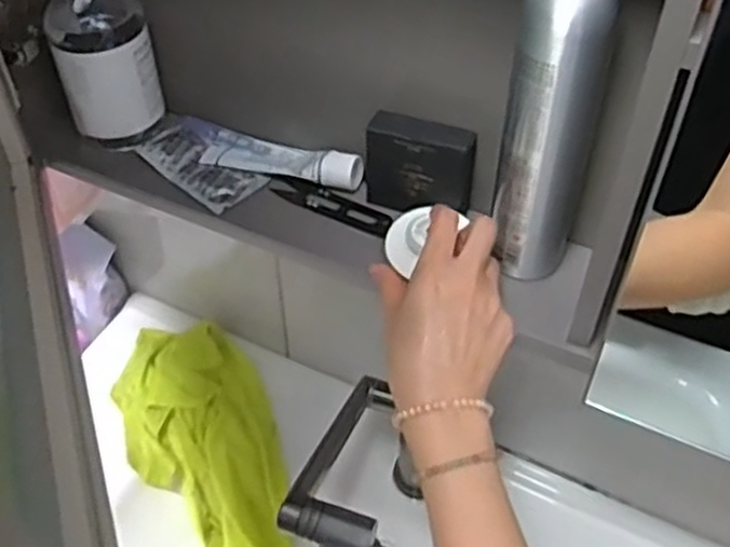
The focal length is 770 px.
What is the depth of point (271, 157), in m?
0.61
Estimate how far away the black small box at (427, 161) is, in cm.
55.8
